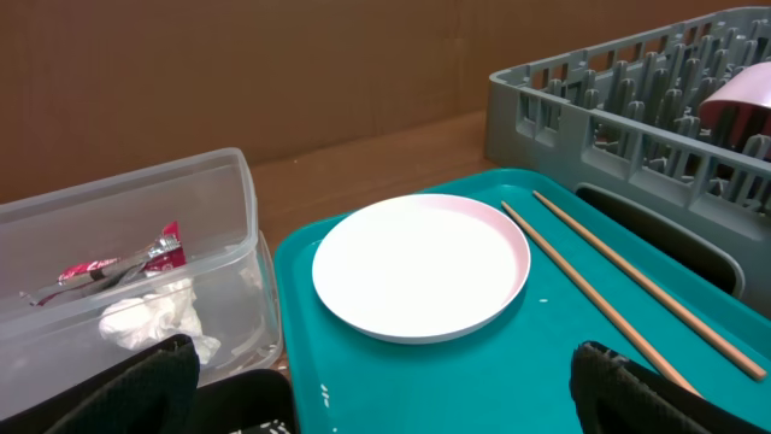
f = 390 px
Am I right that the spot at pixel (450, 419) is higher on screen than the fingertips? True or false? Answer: false
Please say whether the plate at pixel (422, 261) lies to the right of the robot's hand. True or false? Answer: true
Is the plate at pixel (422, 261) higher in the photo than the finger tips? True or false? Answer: true
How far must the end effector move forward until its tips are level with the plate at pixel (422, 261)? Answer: approx. 8.9 in
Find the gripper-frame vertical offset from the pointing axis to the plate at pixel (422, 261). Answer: down 4.6 in
